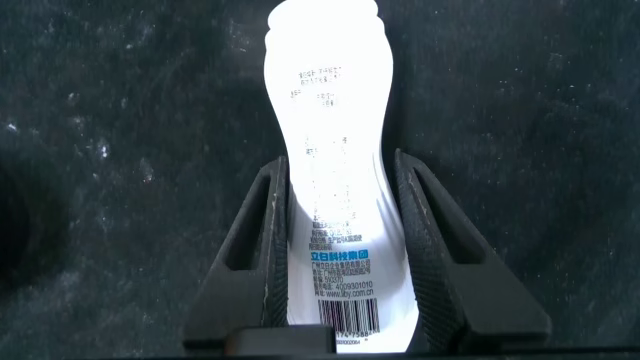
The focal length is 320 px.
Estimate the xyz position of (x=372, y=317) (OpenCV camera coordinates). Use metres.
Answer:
(0.019, 0.044, 0.102)

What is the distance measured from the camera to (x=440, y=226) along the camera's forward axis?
88 millimetres

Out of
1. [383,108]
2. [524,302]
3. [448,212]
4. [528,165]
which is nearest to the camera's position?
[524,302]

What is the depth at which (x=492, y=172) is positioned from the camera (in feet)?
0.422

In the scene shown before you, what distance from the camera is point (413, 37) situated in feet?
0.404

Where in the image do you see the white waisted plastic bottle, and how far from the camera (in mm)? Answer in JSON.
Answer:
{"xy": [335, 190], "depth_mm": 104}

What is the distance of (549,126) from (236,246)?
0.128 m

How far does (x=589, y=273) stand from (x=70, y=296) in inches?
8.34

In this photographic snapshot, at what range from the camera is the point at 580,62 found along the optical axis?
12.5 cm

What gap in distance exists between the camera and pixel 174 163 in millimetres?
125

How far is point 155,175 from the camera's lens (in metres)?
0.125

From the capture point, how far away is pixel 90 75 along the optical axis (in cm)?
12.2

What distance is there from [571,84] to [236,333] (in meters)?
0.149

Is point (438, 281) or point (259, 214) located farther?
point (259, 214)

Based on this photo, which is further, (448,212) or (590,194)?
(590,194)

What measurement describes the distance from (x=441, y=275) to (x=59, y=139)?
0.466 feet

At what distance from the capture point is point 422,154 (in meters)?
0.127

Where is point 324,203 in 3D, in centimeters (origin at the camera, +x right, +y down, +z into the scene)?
(0.3, 0.8, 10.3)
